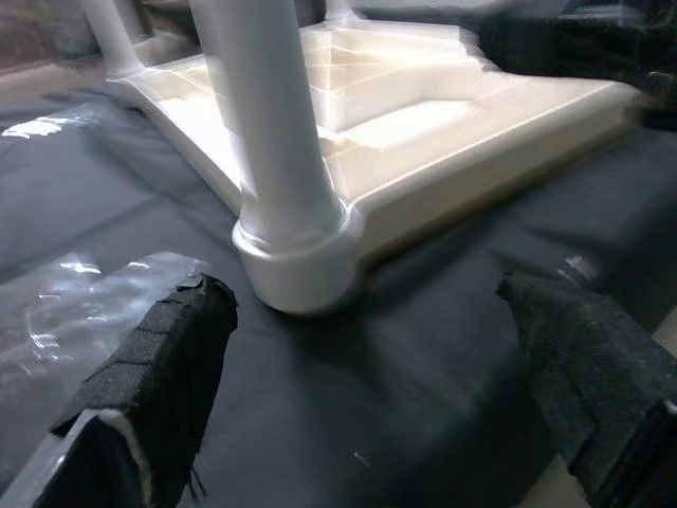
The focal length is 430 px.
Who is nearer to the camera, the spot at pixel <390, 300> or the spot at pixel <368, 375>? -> the spot at pixel <368, 375>
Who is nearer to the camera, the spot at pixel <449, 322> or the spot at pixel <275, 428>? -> the spot at pixel <275, 428>
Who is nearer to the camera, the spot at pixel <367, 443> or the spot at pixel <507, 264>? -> the spot at pixel <367, 443>
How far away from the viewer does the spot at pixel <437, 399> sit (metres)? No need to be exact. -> 0.18 m
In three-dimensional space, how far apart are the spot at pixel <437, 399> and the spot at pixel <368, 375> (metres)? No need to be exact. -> 0.03 m
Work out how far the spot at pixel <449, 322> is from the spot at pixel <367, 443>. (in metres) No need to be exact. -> 0.07 m
